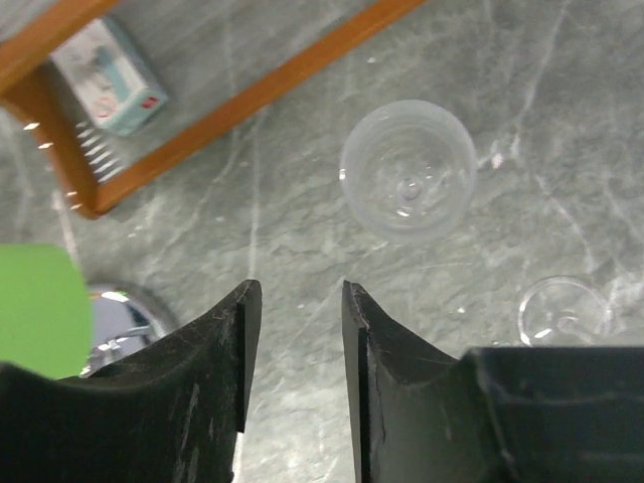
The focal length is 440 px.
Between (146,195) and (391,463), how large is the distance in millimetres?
400

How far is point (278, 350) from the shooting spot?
1.271 feet

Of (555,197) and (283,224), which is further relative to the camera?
(283,224)

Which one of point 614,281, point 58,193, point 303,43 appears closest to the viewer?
point 614,281

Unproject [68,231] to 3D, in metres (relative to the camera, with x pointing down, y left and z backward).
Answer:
(-0.010, 0.254, -0.432)

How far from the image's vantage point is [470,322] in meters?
0.354

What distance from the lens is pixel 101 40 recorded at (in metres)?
0.364

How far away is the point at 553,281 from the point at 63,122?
0.461m

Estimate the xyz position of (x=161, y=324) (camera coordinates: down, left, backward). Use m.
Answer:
(0.077, 0.148, -0.401)

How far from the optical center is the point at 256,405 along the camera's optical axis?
0.392 meters

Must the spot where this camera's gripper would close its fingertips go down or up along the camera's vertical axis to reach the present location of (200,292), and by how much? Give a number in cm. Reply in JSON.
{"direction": "down", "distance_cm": 2.9}

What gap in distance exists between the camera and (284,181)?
1.264 ft

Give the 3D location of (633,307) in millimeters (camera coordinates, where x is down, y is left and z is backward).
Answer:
(50, -235, -329)

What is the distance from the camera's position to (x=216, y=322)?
101 mm

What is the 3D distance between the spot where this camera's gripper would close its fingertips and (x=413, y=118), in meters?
0.223

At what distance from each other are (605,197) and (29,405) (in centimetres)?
38.5

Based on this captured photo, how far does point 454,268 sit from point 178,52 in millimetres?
316

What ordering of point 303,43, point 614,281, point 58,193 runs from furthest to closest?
point 58,193, point 303,43, point 614,281

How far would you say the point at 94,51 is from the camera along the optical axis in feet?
1.199

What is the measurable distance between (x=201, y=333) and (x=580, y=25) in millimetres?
379

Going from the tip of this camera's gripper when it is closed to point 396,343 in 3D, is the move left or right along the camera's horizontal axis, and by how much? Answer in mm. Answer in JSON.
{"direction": "right", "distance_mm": 23}

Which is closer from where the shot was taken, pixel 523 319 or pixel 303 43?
pixel 523 319

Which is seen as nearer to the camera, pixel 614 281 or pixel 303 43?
pixel 614 281

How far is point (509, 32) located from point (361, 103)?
5.05 inches

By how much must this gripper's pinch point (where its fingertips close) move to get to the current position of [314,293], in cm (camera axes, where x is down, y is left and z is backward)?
(2.7, 0.0, -23.1)

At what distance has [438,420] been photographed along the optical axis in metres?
0.043

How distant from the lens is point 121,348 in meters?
0.394
